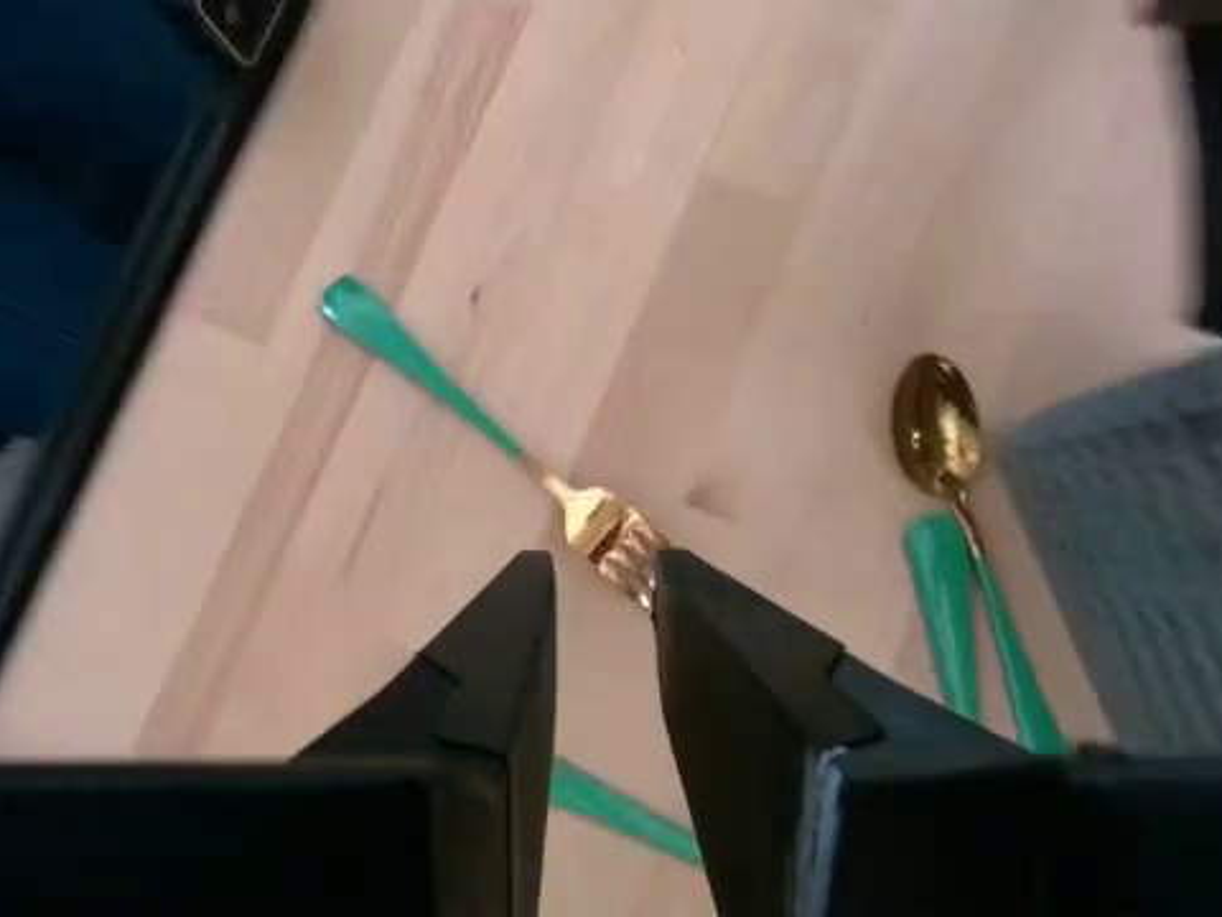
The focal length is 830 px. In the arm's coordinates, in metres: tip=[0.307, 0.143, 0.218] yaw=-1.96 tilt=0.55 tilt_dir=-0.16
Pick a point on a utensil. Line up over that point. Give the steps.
Utensil: at (614, 536)
Where the gripper would land: (631, 599)
Offset right in the image ≈ -0.006 m
Offset up in the image ≈ 0.025 m
Image right, in the arm's axes = (cos(yaw), sin(yaw)) = (cos(-1.96), sin(-1.96)) = (-0.379, -0.925)
Image up, in the arm's axes = (-sin(yaw), cos(yaw)) = (0.925, -0.379)
Move = offset right * image right + offset up * image up = -0.006 * (-0.379, -0.925) + 0.025 * (0.925, -0.379) = (0.025, -0.004) m
New position = tip + move = (0.307, 0.143) + (0.025, -0.004) = (0.332, 0.139) m
Distance to move = sqrt(0.025^2 + (-0.004)^2) = 0.025 m
Lined up before moving (within 0.02 m)? 0.025 >= 0.02, so no
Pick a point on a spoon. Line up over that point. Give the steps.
Spoon: at (938, 411)
Where the gripper would land: (631, 599)
Offset right in the image ≈ 0.118 m
Offset up in the image ≈ 0.071 m
Image right, in the arm's axes = (cos(yaw), sin(yaw)) = (cos(-1.96), sin(-1.96)) = (-0.379, -0.925)
Image up, in the arm's axes = (-sin(yaw), cos(yaw)) = (0.925, -0.379)
Move = offset right * image right + offset up * image up = 0.118 * (-0.379, -0.925) + 0.071 * (0.925, -0.379) = (0.021, -0.136) m
New position = tip + move = (0.307, 0.143) + (0.021, -0.136) = (0.328, 0.007) m
Distance to move = sqrt(0.021^2 + (-0.136)^2) = 0.138 m
Lined up before moving (within 0.02 m)? 0.138 >= 0.02, so no
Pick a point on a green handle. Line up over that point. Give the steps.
Green handle: at (355, 309)
Where the gripper would land: (631, 599)
Offset right in the image ≈ -0.112 m
Offset up in the image ≈ 0.120 m
Image right, in the arm's axes = (cos(yaw), sin(yaw)) = (cos(-1.96), sin(-1.96)) = (-0.379, -0.925)
Image up, in the arm's axes = (-sin(yaw), cos(yaw)) = (0.925, -0.379)
Move = offset right * image right + offset up * image up = -0.112 * (-0.379, -0.925) + 0.120 * (0.925, -0.379) = (0.153, 0.058) m
New position = tip + move = (0.307, 0.143) + (0.153, 0.058) = (0.460, 0.201) m
Distance to move = sqrt(0.153^2 + 0.058^2) = 0.164 m
Lined up before moving (within 0.02 m)? 0.164 >= 0.02, so no
